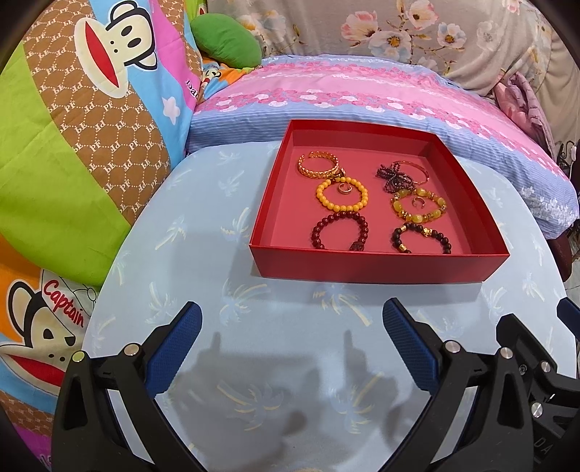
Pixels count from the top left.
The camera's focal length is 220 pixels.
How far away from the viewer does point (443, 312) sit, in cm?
About 15.9 cm from the camera.

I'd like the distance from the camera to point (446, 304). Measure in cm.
16.4 cm from the camera.

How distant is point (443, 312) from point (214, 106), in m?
I get 0.548 m.

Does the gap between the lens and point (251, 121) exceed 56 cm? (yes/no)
no

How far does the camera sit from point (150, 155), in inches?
Somewhere near 11.2 in.

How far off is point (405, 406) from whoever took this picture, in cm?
I'd estimate 11.7 cm.

